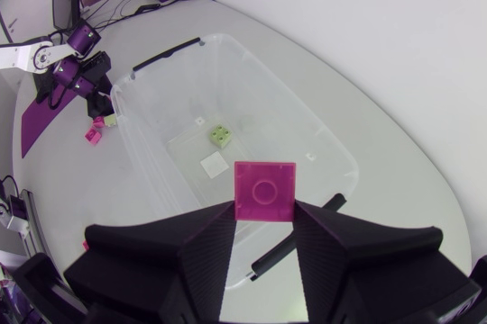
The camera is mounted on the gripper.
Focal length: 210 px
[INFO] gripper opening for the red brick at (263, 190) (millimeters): 30
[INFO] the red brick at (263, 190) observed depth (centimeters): 10.1
